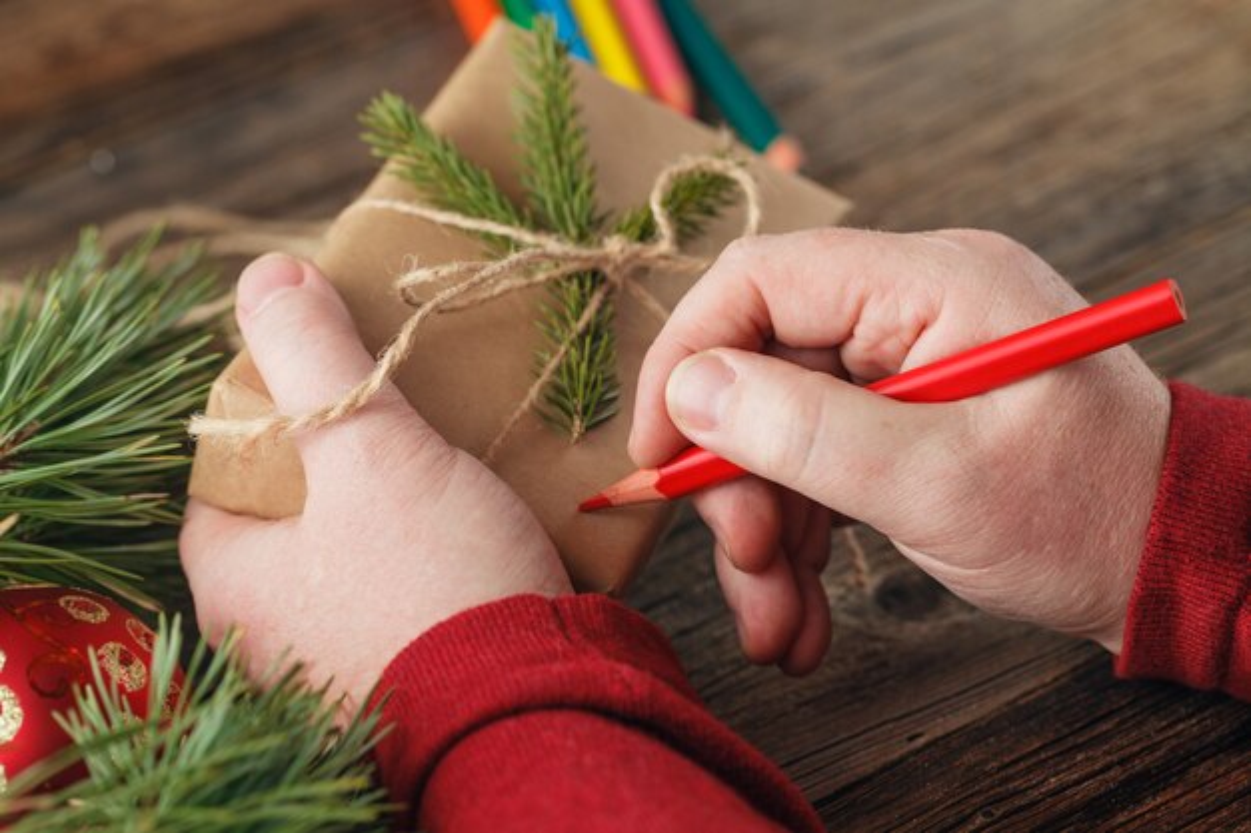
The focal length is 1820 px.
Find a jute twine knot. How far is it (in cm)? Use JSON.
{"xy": [506, 280], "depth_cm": 47.6}
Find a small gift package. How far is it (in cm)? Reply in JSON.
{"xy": [502, 324], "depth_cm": 48.6}
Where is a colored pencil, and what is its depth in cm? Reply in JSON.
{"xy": [944, 382], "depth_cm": 42.0}
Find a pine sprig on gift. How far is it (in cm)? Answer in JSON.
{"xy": [570, 220], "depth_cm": 49.1}
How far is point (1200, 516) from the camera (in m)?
0.44
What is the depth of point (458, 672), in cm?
41.2
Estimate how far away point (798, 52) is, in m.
0.66
